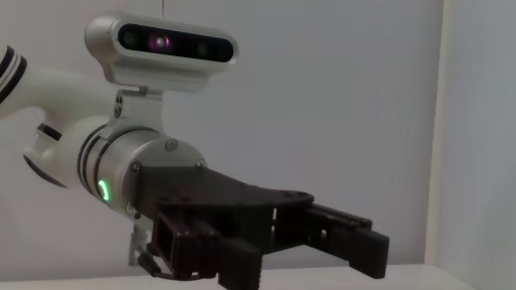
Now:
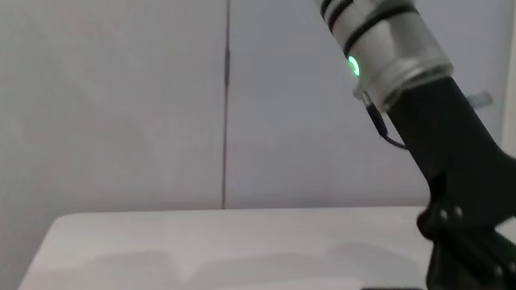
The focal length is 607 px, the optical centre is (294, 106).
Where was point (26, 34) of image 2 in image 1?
out of view
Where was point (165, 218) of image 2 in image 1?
[88, 287]
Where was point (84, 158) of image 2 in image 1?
[5, 226]
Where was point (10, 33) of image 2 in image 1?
out of view
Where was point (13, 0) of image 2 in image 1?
out of view
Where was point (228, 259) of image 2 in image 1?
out of view
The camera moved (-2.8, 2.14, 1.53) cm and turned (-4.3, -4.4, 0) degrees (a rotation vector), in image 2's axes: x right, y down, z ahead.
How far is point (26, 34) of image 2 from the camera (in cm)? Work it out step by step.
Match in image 1: out of view, so can't triangulate
Estimated depth ≈ 65.6 cm
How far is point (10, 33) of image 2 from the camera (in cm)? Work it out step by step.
Match in image 1: out of view, so can't triangulate
Estimated depth ≈ 65.2 cm
